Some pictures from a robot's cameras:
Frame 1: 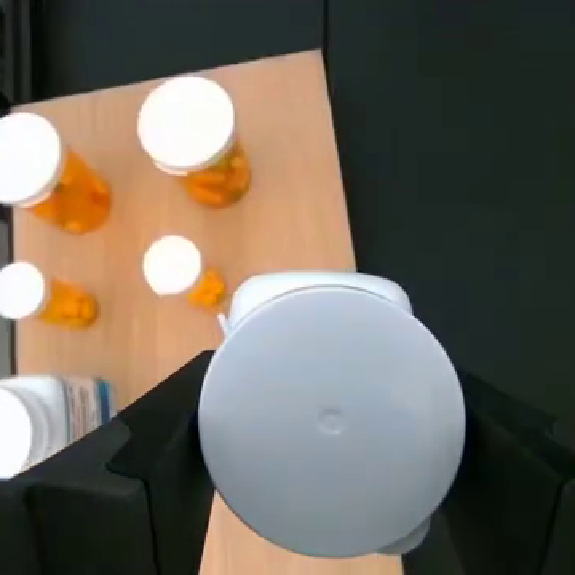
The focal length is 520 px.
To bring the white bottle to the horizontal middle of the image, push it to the right.
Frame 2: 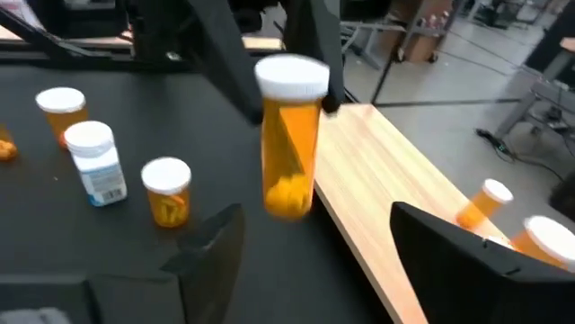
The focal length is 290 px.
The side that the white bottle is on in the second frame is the left.
